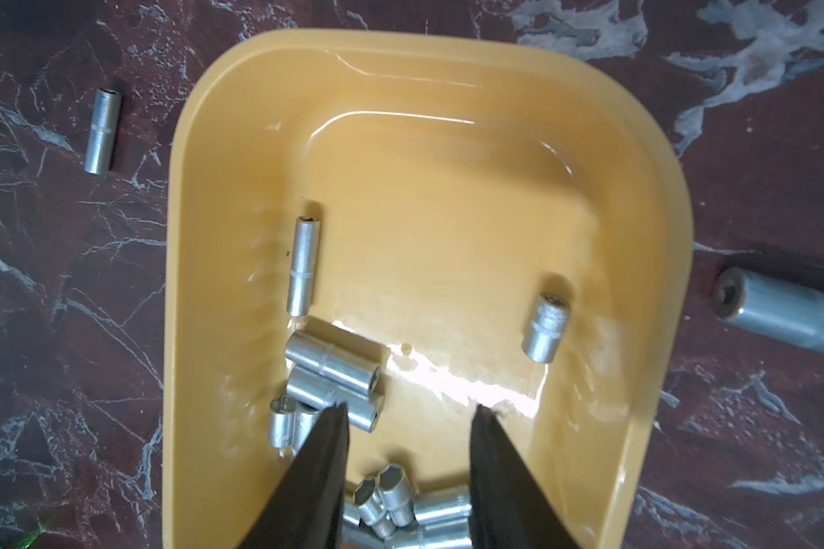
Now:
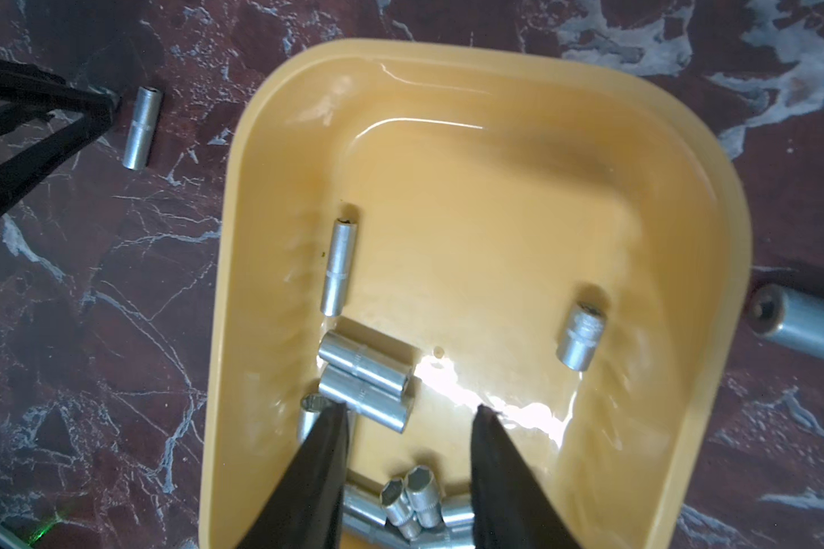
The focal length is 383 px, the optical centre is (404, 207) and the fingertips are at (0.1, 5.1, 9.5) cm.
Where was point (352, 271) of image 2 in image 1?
[317, 270]
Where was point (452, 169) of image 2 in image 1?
[414, 162]
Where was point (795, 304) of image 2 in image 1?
[756, 287]
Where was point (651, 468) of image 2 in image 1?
[604, 460]
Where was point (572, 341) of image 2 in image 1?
[536, 333]
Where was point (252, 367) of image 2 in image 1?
[218, 371]
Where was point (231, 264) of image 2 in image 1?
[179, 266]
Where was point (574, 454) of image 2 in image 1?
[542, 446]
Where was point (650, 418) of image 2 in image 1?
[609, 409]
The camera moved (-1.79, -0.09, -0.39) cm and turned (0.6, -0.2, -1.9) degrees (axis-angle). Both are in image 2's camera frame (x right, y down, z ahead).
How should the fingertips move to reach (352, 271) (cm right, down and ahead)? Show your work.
Match in image 1: (317, 270)
Lens distortion: small
Without the rotation = (317, 270) rotated by (-0.6, 0.2, 1.9) degrees = (316, 271)
Shift in x = 316 - 352 = -36 px
Pixels from centre = 316 - 404 = -88 px
Depth = (focal length · move right - pixels from centre · move ahead) / shift = (383 · (-1.79) - (-88) · (-0.39)) / (-36) = (-685.57 - 34.32) / (-36) = -719.89 / (-36) = 20.0 cm
Right of the camera ≈ -2.7 cm
Down from the camera ≈ 3.1 cm
Offset = (right, down, depth) - fingertips = (-2.7, 3.1, 20.0) - (0.1, 5.1, 9.5) = (-2.8, -2.0, 10.5) cm
Between the fingers? no
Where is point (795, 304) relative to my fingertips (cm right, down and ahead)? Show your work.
Match in image 1: (756, 287)
Lens distortion: small
Without the rotation = (756, 287) rotated by (-0.6, 0.2, 1.9) degrees = (756, 303)
Shift in x = 756 - 795 = -39 px
Pixels from centre = 756 - 404 = 352 px
Depth = (focal length · move right - pixels from centre · move ahead) / shift = (383 · (-1.79) - 352 · (-0.39)) / (-39) = (-685.57 - (-137.28)) / (-39) = -548.29 / (-39) = 14.1 cm
Right of the camera ≈ 14.5 cm
Down from the camera ≈ 3.4 cm
Offset = (right, down, depth) - fingertips = (14.5, 3.4, 14.1) - (0.1, 5.1, 9.5) = (14.4, -1.7, 4.6) cm
Between the fingers? no
